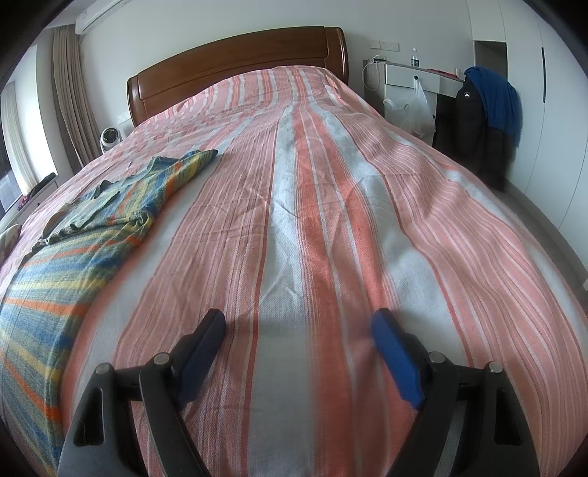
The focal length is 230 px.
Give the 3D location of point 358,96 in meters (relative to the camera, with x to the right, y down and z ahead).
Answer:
(0.311, -0.800, 0.940)

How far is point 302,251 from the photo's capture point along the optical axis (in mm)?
140

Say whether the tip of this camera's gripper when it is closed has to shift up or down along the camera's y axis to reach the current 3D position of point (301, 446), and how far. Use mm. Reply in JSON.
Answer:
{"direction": "down", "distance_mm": 41}

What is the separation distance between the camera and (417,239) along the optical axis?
0.132 m

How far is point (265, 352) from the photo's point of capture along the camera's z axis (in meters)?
0.098

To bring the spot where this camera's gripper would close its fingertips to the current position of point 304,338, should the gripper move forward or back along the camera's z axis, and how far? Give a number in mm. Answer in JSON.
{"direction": "back", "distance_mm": 28}

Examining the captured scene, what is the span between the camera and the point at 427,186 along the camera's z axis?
175 mm

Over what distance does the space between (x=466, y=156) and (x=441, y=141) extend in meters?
0.200

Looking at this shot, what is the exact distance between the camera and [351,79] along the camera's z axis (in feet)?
4.333

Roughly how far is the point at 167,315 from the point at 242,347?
49 mm

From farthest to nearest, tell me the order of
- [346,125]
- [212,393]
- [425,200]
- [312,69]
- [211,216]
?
1. [312,69]
2. [346,125]
3. [211,216]
4. [425,200]
5. [212,393]

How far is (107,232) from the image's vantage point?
180 mm

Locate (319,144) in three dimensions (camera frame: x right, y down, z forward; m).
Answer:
(0.028, -0.137, 0.267)

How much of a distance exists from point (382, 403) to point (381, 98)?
156.8 cm

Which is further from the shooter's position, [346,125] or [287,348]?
[346,125]

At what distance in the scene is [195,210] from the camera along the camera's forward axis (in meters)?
0.197

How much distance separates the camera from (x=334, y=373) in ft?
0.289

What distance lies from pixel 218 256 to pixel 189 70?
1.817 meters

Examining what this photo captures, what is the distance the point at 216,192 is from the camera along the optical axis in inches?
8.54

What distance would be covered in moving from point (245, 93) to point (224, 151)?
105.3 centimetres

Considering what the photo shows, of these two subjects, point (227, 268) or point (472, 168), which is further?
point (472, 168)

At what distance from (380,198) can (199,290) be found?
0.146 m

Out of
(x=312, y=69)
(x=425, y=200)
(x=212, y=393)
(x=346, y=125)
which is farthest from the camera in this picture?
(x=312, y=69)

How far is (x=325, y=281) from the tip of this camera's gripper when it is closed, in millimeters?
25

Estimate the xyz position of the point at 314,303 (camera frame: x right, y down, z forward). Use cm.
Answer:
(0.9, 2.6, 11.4)

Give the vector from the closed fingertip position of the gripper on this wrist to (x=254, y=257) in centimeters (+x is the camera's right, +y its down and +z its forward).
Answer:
(-2.9, -3.3, 1.3)

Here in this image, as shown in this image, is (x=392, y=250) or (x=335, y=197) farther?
(x=335, y=197)
